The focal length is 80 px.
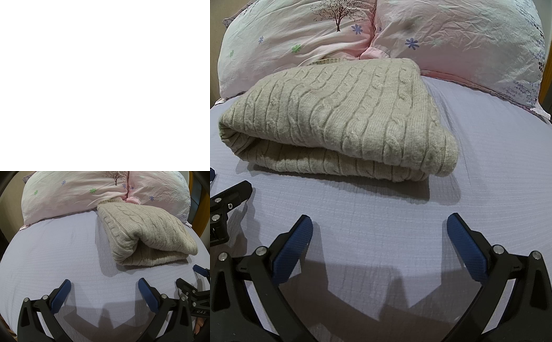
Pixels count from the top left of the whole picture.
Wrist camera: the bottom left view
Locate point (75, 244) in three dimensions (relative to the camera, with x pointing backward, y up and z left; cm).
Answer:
(-16.2, 2.6, 6.1)

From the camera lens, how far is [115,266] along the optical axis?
131 millimetres

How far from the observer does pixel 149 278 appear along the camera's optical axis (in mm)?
114

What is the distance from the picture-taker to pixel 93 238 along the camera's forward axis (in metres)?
0.17

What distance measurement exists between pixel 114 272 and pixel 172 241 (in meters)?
0.11

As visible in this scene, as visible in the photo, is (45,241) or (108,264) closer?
(108,264)

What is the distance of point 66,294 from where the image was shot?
90mm

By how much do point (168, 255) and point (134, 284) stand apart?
0.273ft

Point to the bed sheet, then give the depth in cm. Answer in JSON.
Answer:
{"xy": [52, 252], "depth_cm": 15.1}

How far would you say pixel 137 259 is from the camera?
10.2 cm

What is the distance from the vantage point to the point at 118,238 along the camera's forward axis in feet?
0.27

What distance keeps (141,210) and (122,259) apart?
0.279ft

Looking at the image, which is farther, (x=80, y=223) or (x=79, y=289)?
(x=80, y=223)

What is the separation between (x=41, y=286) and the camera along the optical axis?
10.7cm

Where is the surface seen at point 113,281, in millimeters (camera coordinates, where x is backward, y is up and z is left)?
(-116, -37, -14)

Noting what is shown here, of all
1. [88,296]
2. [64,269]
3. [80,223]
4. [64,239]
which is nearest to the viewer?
[88,296]

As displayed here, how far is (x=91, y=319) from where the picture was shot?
0.08 meters

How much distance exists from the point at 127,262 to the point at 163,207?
0.34m
